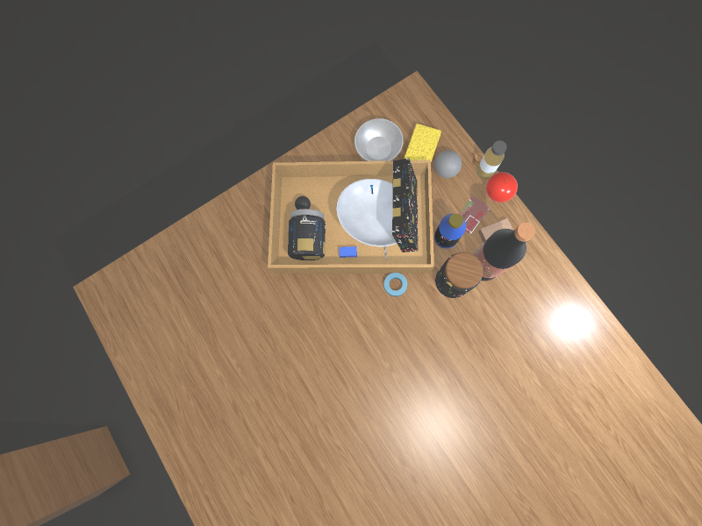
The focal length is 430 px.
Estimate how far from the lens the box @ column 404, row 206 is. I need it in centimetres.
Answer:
90.5 centimetres
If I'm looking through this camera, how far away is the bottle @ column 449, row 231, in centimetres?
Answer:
94.5 centimetres
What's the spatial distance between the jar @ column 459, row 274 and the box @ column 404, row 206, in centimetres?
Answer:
18.2 centimetres
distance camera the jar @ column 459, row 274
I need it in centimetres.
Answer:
88.9 centimetres
